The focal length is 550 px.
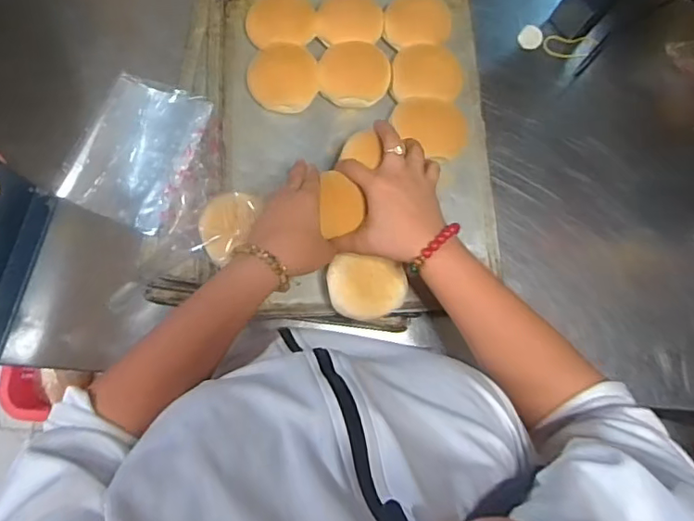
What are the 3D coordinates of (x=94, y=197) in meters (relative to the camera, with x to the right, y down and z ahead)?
(-0.325, -0.082, 0.679)

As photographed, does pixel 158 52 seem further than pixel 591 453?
Yes

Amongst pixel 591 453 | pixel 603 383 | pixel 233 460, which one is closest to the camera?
pixel 233 460

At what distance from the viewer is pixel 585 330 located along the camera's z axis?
706 mm

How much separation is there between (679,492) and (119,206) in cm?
61.3

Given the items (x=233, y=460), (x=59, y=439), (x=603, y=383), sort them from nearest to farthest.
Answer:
(x=233, y=460) → (x=59, y=439) → (x=603, y=383)

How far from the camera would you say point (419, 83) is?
0.690 meters

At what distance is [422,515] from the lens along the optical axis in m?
0.277

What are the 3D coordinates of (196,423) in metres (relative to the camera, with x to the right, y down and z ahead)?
(-0.088, 0.092, 0.324)

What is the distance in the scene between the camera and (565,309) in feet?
2.328

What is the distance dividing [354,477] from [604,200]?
1.932 feet

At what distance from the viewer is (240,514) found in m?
0.275

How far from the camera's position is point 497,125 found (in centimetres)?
77.3

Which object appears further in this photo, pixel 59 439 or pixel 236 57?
pixel 236 57

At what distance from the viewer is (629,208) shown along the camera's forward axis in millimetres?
741

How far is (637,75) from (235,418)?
0.757 metres

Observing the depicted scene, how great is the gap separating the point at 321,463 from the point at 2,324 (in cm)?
54.0

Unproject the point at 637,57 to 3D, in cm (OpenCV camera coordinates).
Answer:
(40.5, -28.7, 78.0)

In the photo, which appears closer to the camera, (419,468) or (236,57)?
(419,468)

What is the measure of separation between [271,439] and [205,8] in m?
0.630

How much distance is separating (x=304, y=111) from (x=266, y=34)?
0.383ft

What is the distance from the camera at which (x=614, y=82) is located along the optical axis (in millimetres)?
797

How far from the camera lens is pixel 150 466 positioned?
0.964ft
